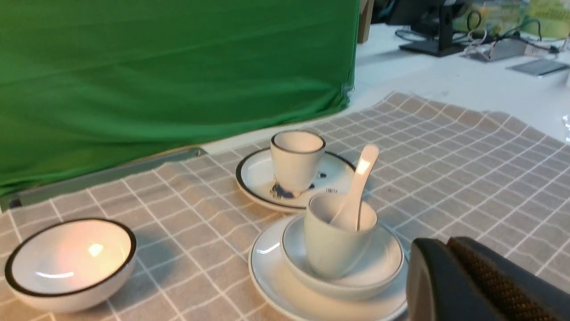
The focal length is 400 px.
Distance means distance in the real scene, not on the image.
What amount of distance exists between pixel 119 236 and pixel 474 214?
472 mm

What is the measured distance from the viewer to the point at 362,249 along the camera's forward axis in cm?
41.6

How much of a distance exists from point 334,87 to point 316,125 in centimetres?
12.0

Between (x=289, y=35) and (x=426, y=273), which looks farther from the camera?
(x=289, y=35)

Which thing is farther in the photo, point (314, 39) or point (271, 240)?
point (314, 39)

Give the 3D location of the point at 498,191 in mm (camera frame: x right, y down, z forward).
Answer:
(335, 42, 639)

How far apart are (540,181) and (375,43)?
102.2 centimetres

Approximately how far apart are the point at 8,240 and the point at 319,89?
0.61 m

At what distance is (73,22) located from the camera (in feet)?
1.75

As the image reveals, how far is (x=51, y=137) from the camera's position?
57.0 centimetres

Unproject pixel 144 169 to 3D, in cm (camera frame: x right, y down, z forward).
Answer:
(-22.2, 0.6, 63.2)

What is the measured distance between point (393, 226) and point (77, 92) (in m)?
0.48

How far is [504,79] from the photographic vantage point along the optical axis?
1212 millimetres

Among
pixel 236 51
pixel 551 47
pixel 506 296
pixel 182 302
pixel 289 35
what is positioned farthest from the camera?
pixel 551 47

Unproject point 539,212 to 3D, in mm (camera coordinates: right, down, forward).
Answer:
(371, 69, 593)

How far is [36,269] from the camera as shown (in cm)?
39.0

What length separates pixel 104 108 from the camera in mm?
600

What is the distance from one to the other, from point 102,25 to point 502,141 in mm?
739

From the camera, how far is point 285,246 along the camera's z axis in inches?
17.47

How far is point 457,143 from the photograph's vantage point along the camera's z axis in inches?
31.05

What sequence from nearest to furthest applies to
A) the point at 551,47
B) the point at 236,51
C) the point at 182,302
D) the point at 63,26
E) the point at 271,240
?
the point at 182,302 → the point at 271,240 → the point at 63,26 → the point at 236,51 → the point at 551,47

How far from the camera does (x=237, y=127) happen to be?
2.497ft
